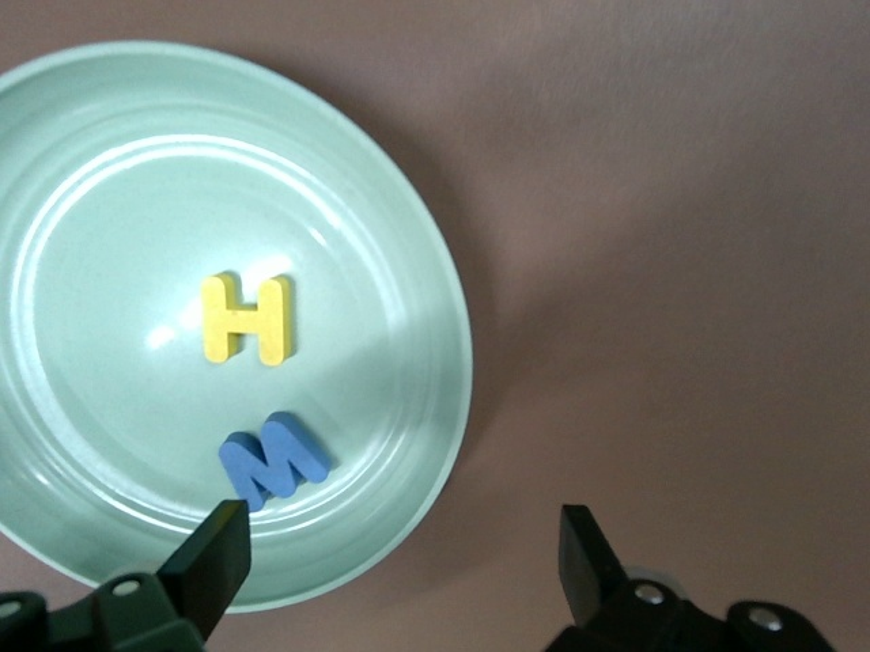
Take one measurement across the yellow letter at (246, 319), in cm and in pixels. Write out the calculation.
True span ≈ 3.2 cm
Edges: (203, 319), (290, 319)
Span in the image = 290 - 203 = 87 px
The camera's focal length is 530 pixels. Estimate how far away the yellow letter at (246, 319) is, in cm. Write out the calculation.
Depth = focal length · true span / span in the image = 530 · 3.2 / 87 = 19.5 cm
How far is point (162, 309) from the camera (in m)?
0.195
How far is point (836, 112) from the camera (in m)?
0.177
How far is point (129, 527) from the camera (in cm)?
21.7
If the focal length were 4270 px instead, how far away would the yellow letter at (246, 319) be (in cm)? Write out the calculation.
Depth = focal length · true span / span in the image = 4270 · 3.2 / 87 = 157.1 cm
